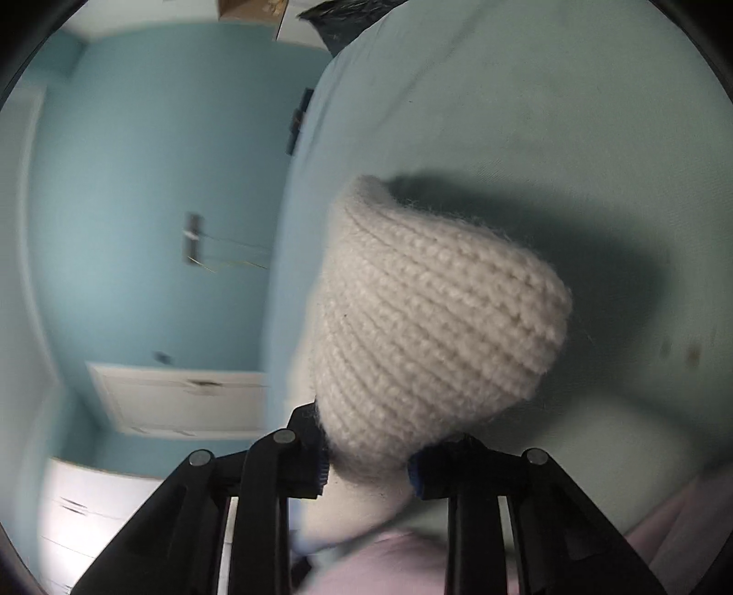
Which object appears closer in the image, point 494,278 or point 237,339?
point 494,278

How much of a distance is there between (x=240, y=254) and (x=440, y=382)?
1.69 meters

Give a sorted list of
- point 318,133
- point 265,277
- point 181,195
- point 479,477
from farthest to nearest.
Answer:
1. point 265,277
2. point 181,195
3. point 318,133
4. point 479,477

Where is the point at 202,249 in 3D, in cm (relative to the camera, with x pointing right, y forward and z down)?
(-96.9, 143.4, -36.8)

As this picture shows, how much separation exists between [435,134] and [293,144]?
144.5cm

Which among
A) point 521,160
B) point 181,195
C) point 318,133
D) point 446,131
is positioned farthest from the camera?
point 181,195

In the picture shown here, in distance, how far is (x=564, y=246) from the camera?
4.00 inches

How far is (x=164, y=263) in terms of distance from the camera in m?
1.38

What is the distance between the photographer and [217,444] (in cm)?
224.6

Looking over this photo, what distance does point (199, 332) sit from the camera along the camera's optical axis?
1694mm

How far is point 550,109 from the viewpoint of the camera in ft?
0.31

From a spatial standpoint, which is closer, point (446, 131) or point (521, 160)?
point (521, 160)

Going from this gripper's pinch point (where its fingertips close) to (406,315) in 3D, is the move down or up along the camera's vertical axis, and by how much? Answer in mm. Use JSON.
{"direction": "up", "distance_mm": 35}

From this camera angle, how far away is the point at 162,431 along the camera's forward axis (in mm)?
2000

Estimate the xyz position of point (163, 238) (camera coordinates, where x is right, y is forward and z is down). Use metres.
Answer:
(-1.195, 1.299, -0.434)

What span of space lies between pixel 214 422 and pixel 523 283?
2742mm

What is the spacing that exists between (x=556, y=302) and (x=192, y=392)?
2.48 metres

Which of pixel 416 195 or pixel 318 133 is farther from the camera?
pixel 318 133

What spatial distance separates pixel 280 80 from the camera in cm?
107.3

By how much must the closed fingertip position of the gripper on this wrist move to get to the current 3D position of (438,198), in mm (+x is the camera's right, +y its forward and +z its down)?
(50, 53, -117)

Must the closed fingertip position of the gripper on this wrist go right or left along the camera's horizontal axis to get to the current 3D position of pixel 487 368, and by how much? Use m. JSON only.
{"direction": "right", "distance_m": 0.033}

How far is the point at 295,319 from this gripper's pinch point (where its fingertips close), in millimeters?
460

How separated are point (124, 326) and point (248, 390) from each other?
1134 mm

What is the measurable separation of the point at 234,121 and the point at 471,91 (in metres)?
1.52

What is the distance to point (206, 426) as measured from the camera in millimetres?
2164

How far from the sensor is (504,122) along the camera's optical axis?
12.5 cm

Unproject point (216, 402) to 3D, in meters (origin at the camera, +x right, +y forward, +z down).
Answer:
(-1.270, 2.051, 0.771)
